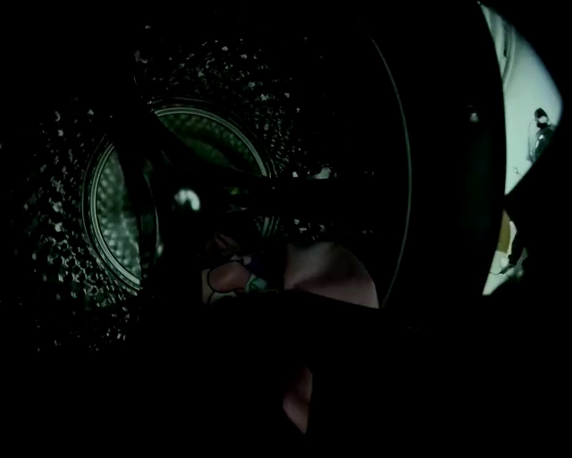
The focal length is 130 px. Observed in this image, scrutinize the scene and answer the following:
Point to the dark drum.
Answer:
(116, 215)

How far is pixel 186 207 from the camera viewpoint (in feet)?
1.04
